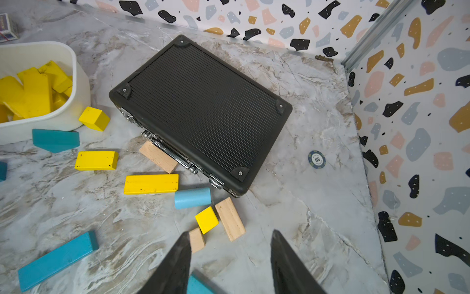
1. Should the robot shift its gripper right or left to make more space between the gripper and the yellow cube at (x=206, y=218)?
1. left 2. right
2.
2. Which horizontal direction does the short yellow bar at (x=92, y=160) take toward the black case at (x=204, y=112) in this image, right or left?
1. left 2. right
2.
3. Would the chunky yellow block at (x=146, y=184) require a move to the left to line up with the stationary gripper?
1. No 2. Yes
1.
